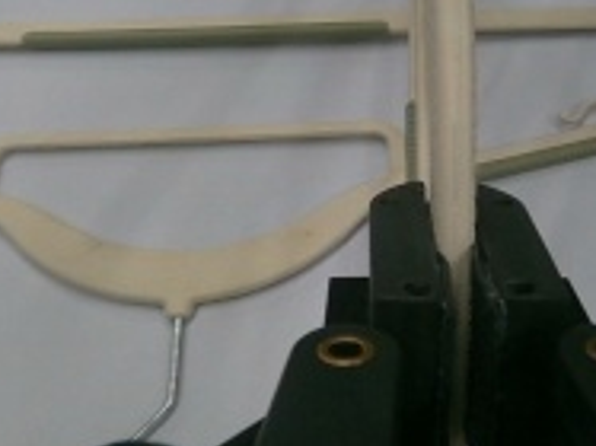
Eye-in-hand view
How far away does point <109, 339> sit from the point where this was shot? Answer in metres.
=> That's 0.223 metres.
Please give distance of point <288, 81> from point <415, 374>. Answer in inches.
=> Roughly 8.2 inches in a straight line.
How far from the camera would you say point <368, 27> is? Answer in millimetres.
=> Maybe 281 millimetres.
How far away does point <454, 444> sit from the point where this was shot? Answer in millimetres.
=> Depth: 88 millimetres.
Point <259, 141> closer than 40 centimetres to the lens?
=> yes
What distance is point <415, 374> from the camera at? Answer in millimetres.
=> Depth: 80 millimetres.
